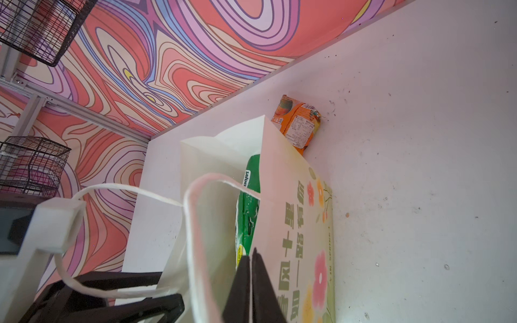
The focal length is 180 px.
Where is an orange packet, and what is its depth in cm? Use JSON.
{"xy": [297, 119], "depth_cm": 39.5}
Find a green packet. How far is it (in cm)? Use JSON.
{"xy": [245, 216], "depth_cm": 16.3}
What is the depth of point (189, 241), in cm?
7.9
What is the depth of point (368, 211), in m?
0.307
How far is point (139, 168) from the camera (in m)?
0.877
